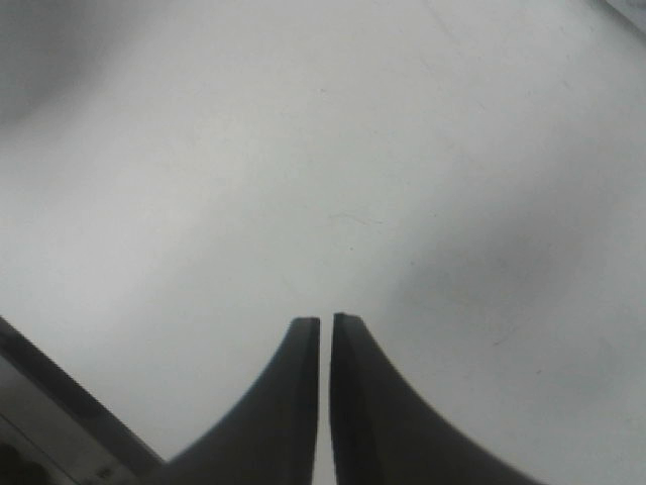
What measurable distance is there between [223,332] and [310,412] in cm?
19.1

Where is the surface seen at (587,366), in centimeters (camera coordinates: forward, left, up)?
(25.6, -13.4, -7.2)

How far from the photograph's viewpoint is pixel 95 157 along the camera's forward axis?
10.51 inches

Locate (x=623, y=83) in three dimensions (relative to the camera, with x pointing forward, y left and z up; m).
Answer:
(0.248, -0.147, 0.068)

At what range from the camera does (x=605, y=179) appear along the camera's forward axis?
9.89 inches

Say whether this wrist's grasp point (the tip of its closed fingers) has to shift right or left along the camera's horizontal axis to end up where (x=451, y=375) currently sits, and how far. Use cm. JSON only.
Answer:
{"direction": "right", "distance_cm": 6.6}

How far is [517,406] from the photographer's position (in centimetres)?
25.9

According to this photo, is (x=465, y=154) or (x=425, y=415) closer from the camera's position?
(x=425, y=415)

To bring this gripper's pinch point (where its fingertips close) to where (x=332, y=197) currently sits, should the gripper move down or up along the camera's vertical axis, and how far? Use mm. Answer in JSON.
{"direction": "up", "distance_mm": 44}

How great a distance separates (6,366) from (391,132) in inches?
9.36

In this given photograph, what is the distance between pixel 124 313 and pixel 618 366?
254mm

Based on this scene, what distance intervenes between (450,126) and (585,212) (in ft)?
0.260

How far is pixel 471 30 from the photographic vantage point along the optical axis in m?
0.252

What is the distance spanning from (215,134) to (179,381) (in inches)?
5.16

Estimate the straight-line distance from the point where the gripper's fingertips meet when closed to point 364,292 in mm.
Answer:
142

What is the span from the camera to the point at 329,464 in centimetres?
26.6

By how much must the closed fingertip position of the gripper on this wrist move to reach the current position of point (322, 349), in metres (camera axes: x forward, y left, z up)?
(0.143, 0.000, -0.035)

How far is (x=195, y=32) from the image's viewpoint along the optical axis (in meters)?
0.262

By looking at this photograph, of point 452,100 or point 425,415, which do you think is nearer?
point 425,415

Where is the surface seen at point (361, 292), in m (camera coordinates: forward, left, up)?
(0.260, -0.020, -0.036)

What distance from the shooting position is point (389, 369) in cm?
9.1

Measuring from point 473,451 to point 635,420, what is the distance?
0.244m

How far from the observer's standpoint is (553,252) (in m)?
0.254

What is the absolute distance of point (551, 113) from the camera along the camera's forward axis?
0.251m
